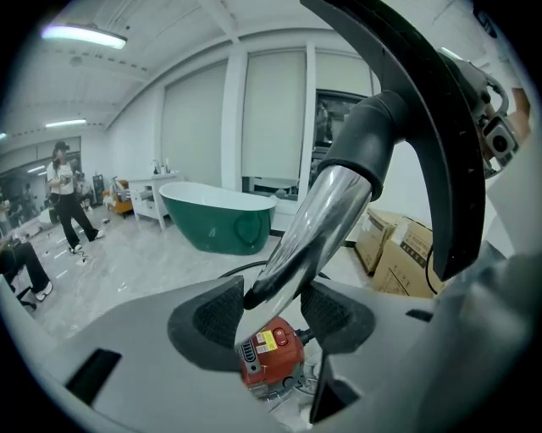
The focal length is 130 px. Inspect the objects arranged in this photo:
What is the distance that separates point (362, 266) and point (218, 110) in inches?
105.04

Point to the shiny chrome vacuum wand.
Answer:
(318,221)

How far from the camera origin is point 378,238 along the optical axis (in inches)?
35.99

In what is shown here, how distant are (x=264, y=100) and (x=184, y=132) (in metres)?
1.375

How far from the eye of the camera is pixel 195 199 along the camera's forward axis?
142.9 cm

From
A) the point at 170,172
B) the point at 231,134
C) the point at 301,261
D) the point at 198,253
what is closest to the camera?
the point at 301,261

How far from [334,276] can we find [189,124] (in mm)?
2798

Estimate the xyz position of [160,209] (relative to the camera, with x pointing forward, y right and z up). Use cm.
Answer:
(149.4, -162.1, 7.1)

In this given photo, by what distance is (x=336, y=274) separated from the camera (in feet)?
3.486

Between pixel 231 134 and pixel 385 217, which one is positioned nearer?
pixel 385 217

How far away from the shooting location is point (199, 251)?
4.012 ft

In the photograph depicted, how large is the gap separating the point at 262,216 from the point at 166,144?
91.22 inches

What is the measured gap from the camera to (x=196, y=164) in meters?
1.752

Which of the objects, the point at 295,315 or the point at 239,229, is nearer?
the point at 295,315

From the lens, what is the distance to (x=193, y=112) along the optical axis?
1.480 m

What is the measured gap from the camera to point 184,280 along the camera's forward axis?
0.856 m

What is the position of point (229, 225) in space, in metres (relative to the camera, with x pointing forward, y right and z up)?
(1.066, -0.378, -0.096)

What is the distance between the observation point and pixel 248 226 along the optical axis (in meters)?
1.108
